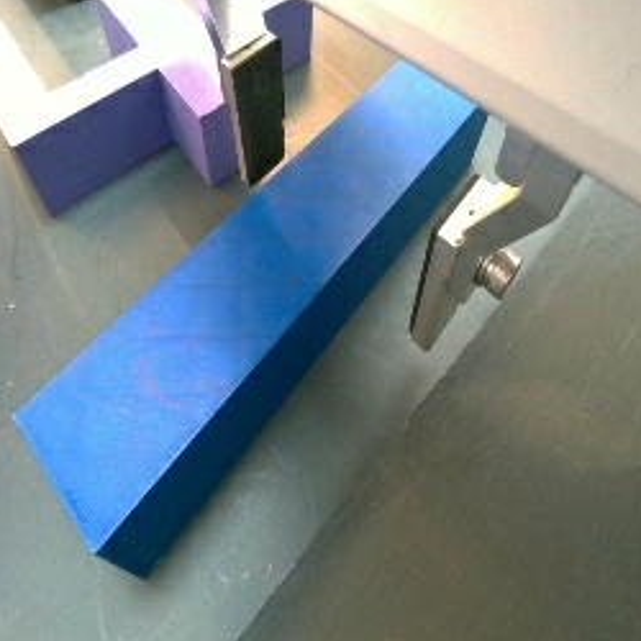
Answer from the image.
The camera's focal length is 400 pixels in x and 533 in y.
Point (301, 70) has a depth from the camera of two hundred twenty-nine millimetres.
The distance from the camera to point (626, 621) is sixty-seven millimetres.
The camera sees point (596, 232) at a depth of one hundred fifty-eight millimetres.
The z-distance from the camera to point (519, 398) is one hundred sixteen millimetres.
Seen from the camera, point (629, 167) lies at a depth of fifty-six millimetres.
From the lens, point (449, 542) is about ninety-five millimetres away.
